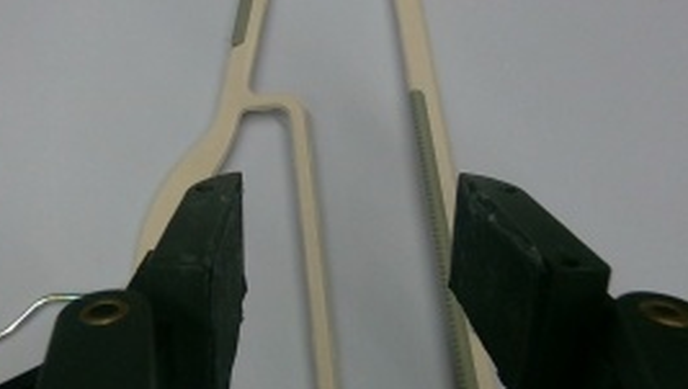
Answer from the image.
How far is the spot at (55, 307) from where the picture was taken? Roughly 0.198 metres.
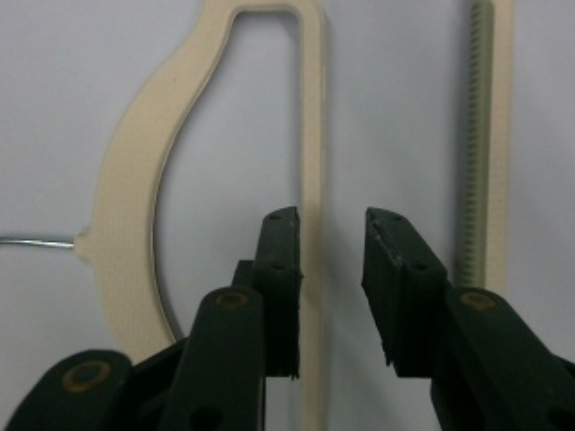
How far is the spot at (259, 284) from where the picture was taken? Roughly 0.070 metres.
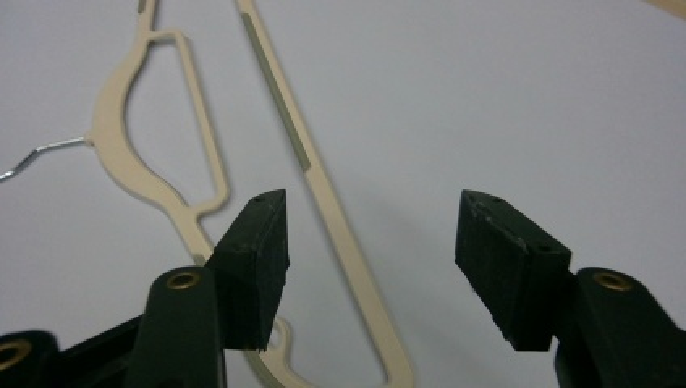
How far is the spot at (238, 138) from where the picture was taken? Roughly 0.231 metres.
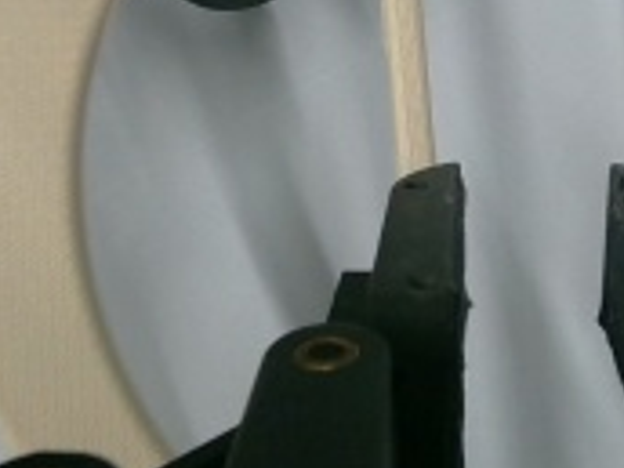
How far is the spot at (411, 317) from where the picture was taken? Roughly 0.072 metres.
